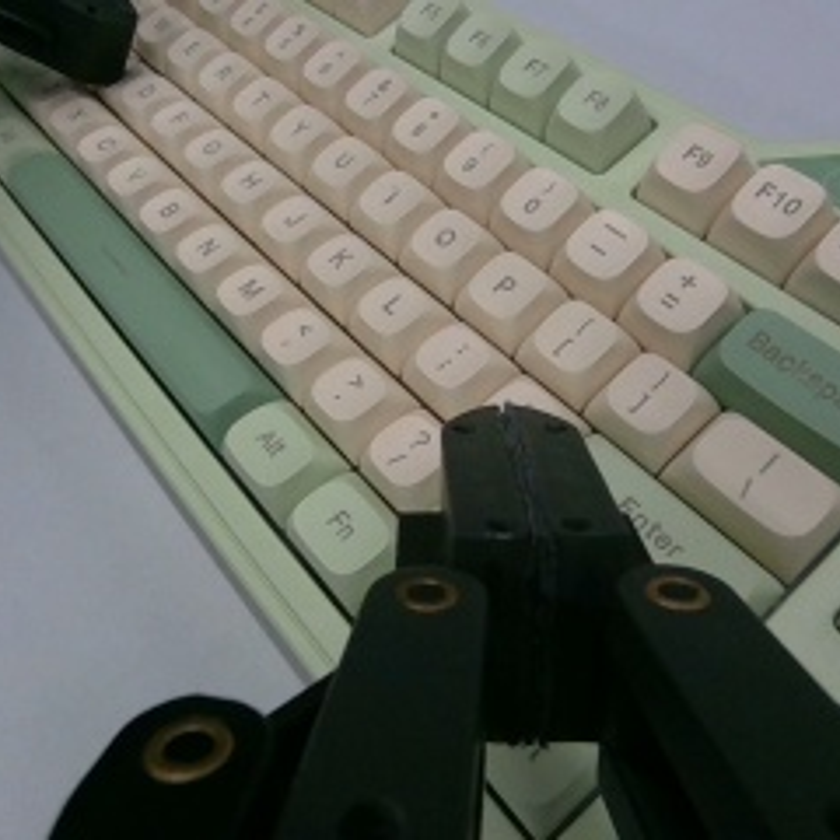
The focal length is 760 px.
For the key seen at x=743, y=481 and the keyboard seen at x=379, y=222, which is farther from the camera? the keyboard
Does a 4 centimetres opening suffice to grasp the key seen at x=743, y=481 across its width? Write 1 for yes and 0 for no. 1
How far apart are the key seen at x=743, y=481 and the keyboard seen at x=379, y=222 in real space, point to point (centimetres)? 10 centimetres
